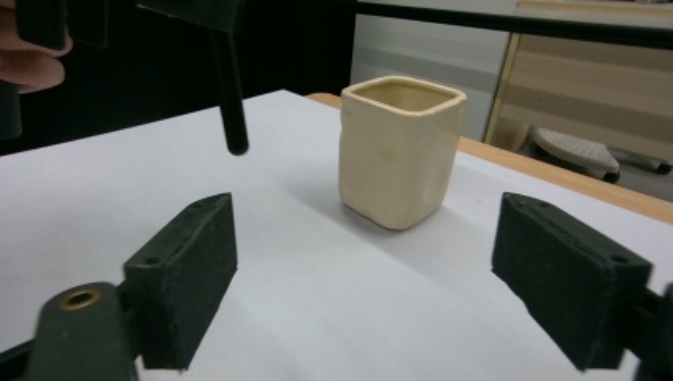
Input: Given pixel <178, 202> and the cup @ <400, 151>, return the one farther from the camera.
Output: pixel <178, 202>
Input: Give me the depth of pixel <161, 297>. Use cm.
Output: 6.4
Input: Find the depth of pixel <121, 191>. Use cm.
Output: 33.6
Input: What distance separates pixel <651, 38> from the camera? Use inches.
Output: 31.1
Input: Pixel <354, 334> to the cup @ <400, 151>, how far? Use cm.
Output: 12.5
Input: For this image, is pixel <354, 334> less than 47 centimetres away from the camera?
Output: Yes
